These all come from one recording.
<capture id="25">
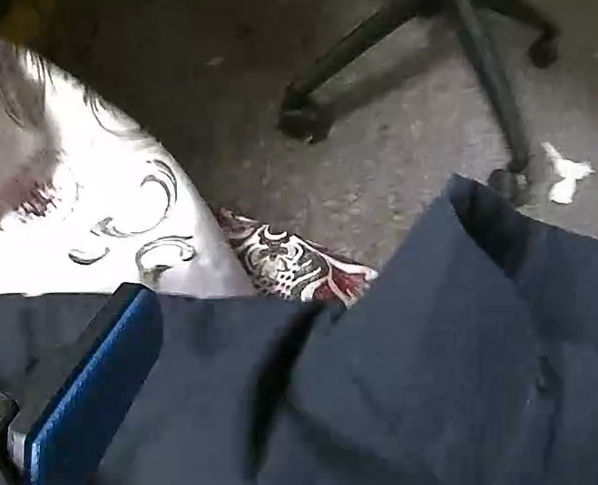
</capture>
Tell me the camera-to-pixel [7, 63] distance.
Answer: About 28.7 cm.
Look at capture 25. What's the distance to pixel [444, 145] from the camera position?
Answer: 92.0 cm.
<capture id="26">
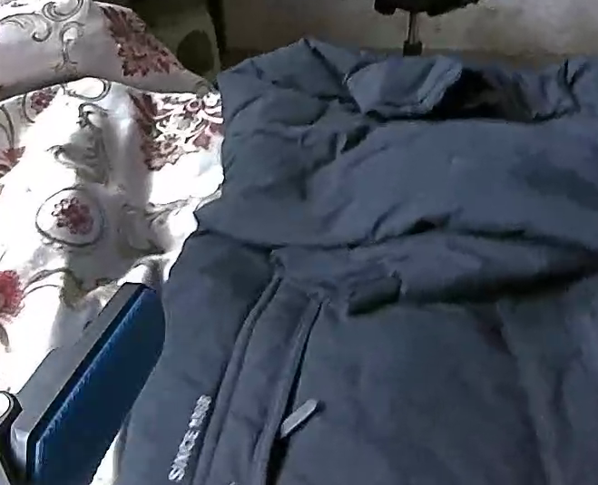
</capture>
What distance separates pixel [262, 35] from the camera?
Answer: It's about 196.0 cm away.
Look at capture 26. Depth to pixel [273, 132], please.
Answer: That's 50.1 cm.
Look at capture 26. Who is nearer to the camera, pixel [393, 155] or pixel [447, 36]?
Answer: It looks like pixel [393, 155] is nearer.
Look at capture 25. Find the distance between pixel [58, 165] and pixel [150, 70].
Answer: Estimated: 58.6 cm.
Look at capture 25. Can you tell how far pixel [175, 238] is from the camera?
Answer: Approximately 27.0 cm.
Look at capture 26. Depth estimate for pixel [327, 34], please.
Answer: Close to 194.1 cm.
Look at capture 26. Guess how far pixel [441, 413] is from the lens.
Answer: Maybe 26.2 cm.
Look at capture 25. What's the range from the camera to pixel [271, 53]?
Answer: I'd say 88.2 cm.
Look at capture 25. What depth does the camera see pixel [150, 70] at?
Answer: About 81.2 cm from the camera.
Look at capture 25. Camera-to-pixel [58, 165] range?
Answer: That's 28.0 cm.
